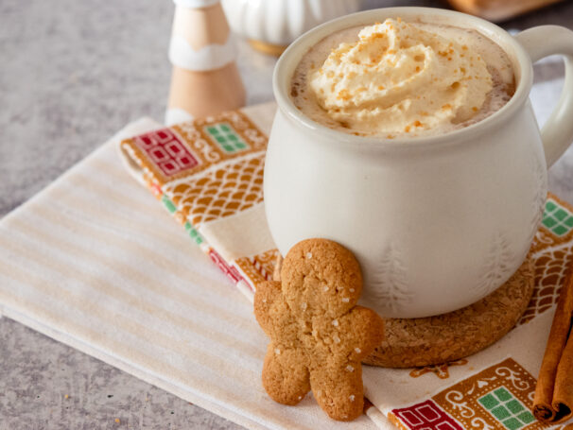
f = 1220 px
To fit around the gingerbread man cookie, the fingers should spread 4.0 cm.
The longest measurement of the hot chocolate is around 7.3 cm.
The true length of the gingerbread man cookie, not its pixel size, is 6.0 cm.
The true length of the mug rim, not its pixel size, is 8.6 cm.
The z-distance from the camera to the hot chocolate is 40.0 cm.
